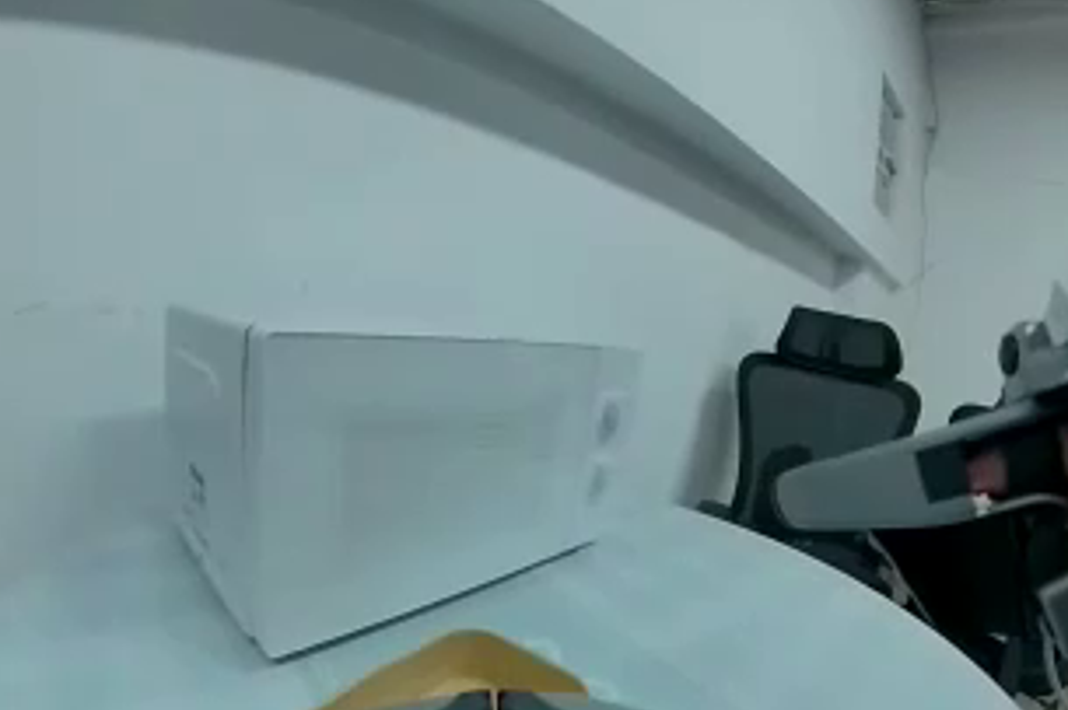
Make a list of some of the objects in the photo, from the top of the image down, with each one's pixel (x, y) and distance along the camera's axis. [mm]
1. black office chair: [831, 389]; 1282 mm
2. white box: [334, 484]; 367 mm

